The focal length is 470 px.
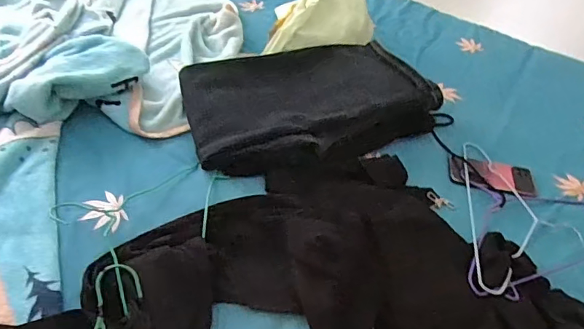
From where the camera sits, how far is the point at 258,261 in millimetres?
694

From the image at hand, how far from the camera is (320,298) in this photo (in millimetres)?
659

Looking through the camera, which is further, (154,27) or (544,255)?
(154,27)

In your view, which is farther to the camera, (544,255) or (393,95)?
(393,95)

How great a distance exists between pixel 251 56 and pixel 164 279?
1.893ft

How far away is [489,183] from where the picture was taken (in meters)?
0.88

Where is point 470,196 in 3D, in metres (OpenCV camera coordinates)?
(0.321, 0.057, 0.852)

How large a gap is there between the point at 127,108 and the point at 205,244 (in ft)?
1.22

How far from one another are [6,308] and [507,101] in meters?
1.09

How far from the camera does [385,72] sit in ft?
3.12

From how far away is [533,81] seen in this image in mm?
1184

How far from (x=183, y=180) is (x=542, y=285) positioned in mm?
602

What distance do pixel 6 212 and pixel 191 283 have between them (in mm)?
310

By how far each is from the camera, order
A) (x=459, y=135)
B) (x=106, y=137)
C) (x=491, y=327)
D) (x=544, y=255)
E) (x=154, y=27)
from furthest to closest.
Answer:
(x=154, y=27) > (x=459, y=135) > (x=106, y=137) > (x=544, y=255) > (x=491, y=327)

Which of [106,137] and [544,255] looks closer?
[544,255]

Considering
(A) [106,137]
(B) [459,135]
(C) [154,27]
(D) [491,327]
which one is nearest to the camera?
(D) [491,327]

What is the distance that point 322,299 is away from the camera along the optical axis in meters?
0.66

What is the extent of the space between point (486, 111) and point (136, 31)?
861mm

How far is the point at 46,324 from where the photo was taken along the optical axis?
0.61 metres

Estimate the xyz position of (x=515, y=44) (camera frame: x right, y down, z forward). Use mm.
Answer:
(613, -329, 1300)

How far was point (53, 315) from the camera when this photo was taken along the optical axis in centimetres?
62.2

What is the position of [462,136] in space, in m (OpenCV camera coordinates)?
(0.366, -0.060, 1.018)

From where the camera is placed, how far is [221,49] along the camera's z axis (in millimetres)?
1085
